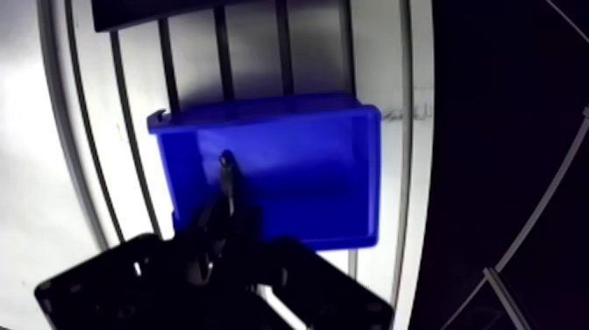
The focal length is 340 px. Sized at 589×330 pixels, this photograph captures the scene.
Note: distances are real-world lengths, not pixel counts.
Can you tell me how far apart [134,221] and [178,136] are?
4.88 inches

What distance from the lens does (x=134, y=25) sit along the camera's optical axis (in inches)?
8.87

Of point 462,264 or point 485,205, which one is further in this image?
point 462,264

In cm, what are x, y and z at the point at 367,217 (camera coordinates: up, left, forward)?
(-3.3, -5.9, 25.4)

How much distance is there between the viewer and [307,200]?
0.29 metres

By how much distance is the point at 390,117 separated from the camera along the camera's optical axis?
273 millimetres

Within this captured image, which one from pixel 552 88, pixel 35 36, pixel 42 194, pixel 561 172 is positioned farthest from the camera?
pixel 561 172

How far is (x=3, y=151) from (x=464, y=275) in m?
1.77

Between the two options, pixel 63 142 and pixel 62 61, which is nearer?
pixel 62 61

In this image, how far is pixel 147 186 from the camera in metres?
0.32

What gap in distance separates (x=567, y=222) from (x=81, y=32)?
78.81 inches

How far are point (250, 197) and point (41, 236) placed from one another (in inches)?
11.00

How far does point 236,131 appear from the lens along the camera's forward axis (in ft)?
0.92

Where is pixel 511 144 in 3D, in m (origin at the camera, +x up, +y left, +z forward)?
(0.123, -0.909, 1.167)

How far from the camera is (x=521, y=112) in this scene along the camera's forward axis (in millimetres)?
1106

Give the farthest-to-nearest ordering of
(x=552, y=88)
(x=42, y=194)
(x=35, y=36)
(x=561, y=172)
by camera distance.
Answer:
(x=561, y=172), (x=552, y=88), (x=42, y=194), (x=35, y=36)

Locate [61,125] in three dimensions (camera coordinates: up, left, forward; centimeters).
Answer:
(4.8, 22.9, 27.6)

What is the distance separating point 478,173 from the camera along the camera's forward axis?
1.23 meters

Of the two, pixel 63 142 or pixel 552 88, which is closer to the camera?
pixel 63 142

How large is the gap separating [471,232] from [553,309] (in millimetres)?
1106

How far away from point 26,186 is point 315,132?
33.1cm

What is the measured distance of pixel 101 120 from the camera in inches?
11.09

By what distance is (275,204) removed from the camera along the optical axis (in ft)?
0.95
